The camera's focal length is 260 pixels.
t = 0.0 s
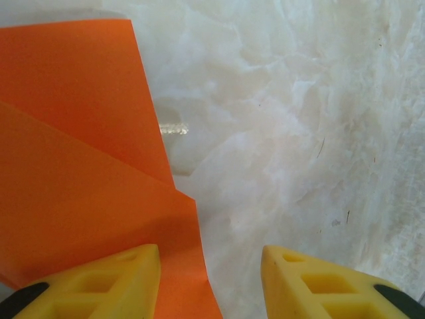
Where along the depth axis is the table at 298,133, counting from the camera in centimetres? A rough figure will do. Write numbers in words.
fourteen centimetres
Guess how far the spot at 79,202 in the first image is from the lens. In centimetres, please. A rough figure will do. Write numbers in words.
seven centimetres
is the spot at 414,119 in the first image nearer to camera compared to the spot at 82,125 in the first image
no
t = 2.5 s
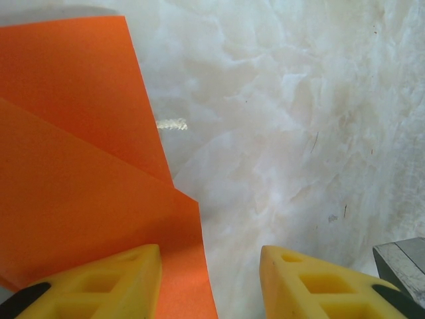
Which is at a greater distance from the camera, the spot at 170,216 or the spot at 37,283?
the spot at 170,216
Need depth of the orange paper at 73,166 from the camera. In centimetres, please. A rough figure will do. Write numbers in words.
seven centimetres
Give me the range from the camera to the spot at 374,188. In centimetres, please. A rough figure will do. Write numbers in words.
twenty-three centimetres
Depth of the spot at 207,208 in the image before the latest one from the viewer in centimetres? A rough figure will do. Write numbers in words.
eleven centimetres
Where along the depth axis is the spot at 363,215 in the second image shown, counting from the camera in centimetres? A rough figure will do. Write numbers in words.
twenty-two centimetres
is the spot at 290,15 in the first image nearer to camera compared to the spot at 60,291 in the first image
no
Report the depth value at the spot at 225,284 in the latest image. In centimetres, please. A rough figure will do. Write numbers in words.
twelve centimetres
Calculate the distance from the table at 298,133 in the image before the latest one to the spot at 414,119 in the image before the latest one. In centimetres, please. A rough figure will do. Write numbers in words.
twenty-two centimetres
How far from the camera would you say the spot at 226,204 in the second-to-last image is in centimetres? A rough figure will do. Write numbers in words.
eleven centimetres
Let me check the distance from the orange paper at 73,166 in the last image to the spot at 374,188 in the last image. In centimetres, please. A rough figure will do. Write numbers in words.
twenty-four centimetres
